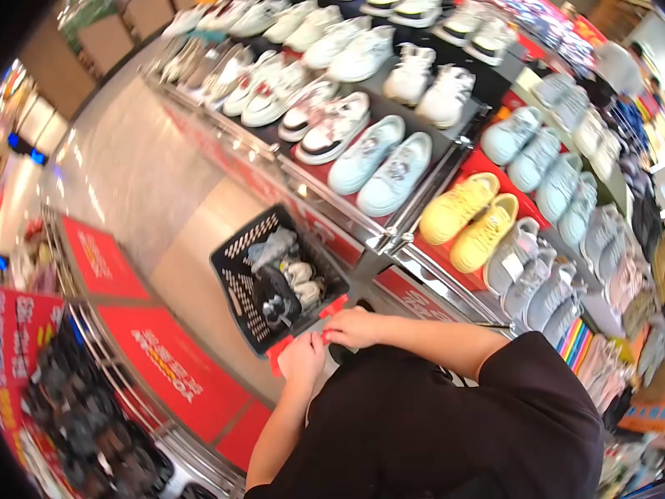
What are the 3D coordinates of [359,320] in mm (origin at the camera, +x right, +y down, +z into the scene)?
(53, 143, 501)

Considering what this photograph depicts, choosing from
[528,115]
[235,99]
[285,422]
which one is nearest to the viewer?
[285,422]

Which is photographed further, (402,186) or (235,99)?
(235,99)

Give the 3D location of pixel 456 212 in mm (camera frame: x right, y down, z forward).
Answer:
(280, -87, 530)

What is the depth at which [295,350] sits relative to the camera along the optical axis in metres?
0.492

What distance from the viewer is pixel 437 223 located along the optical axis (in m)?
0.547

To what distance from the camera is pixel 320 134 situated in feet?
1.899

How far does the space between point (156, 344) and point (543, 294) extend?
4.671 feet

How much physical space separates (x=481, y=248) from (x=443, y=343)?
27.5 centimetres

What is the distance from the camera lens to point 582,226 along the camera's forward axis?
44.6 cm

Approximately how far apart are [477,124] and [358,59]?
1.840 ft

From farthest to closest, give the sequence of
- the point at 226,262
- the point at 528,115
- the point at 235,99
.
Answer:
the point at 226,262, the point at 235,99, the point at 528,115

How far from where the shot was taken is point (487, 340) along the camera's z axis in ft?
1.110

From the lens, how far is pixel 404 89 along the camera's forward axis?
0.514 metres

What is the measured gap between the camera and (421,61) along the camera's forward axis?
0.485 m

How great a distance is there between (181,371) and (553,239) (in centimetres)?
143.4

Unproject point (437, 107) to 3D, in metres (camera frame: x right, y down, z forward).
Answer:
(0.237, -0.336, 0.494)

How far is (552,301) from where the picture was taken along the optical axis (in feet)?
1.623

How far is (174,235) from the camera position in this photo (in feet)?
4.957

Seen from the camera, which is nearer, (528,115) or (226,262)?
(528,115)

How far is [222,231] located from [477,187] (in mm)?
1415

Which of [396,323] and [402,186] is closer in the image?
[396,323]

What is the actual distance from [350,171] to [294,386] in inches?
19.04
